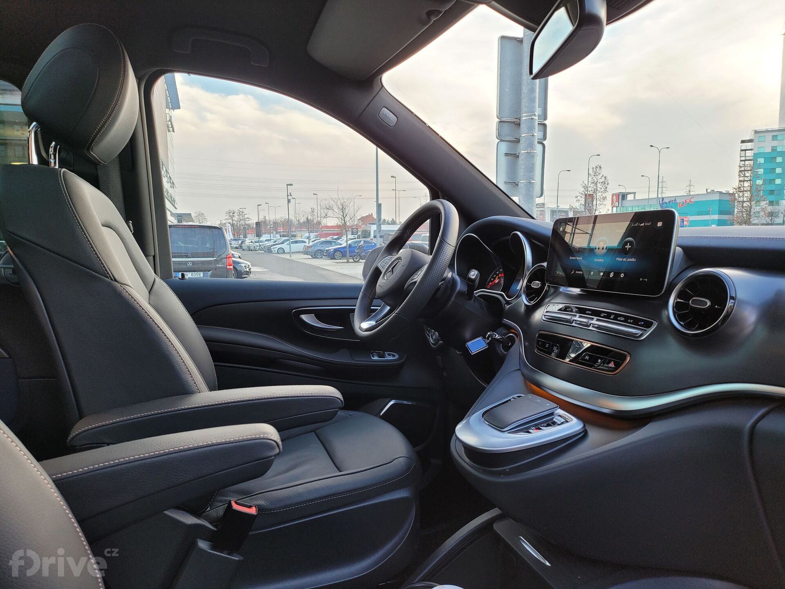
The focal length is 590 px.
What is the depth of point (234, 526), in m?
0.926
